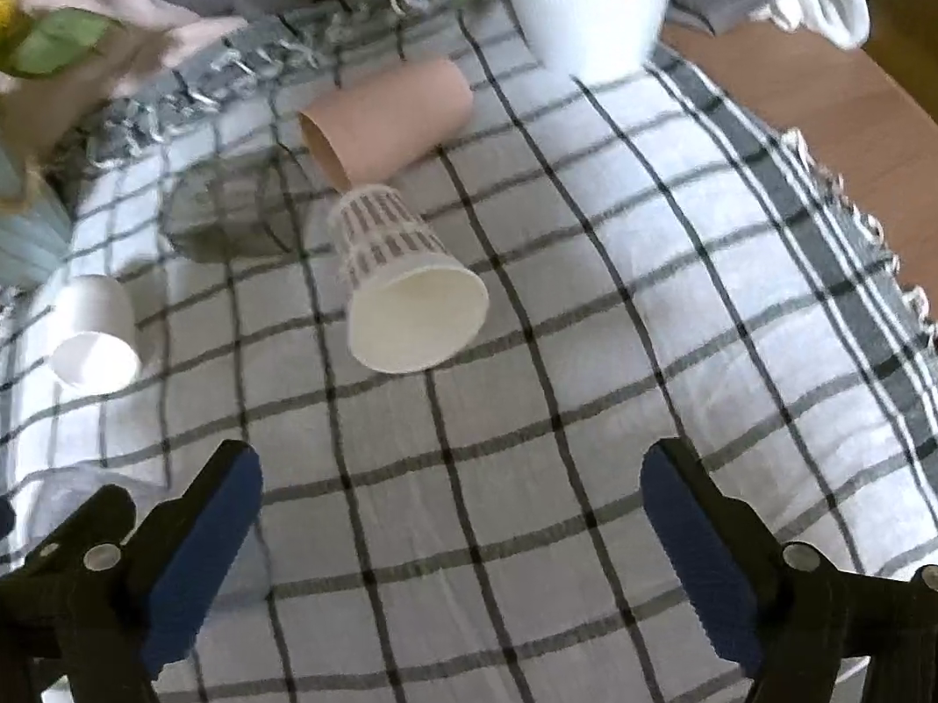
**Is the white cup seen at [96, 336] the wrong answer to 'which is more to the left in this image, the white cup seen at [96, 336] or the patterned cup seen at [412, 279]?'**
no

**Looking at this photo's reflection in a mirror, which side of the picture is the white cup seen at [96, 336] on, right or left?**
right

